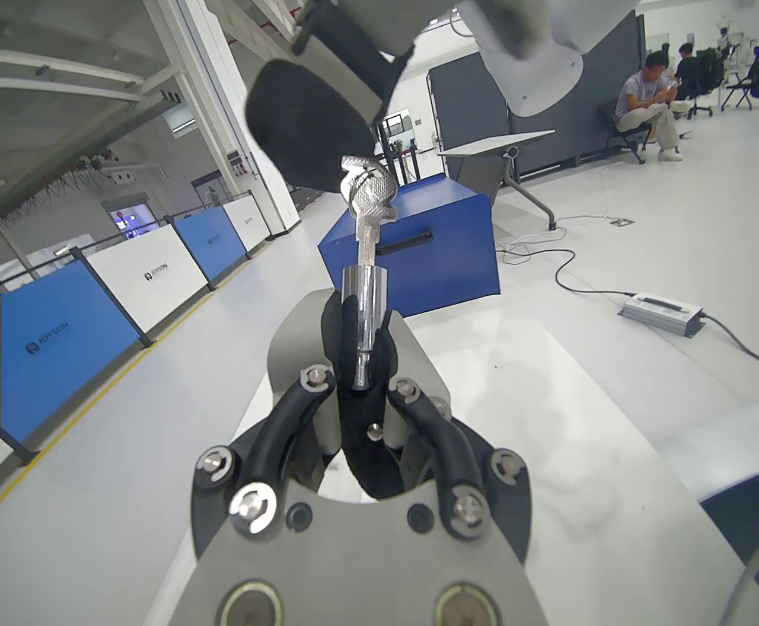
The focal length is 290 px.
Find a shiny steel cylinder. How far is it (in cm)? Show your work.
Position in the image: (362, 281)
Edges: (364, 265), (364, 389)
Apparent span = 389 - 265 = 124 px
Physical span ≈ 4.8 cm
Depth = focal length × physical span / apparent span = 290 × 4.8 / 124 = 11.2 cm
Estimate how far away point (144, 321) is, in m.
3.095
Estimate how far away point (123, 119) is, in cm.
456.1
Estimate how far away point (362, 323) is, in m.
0.109
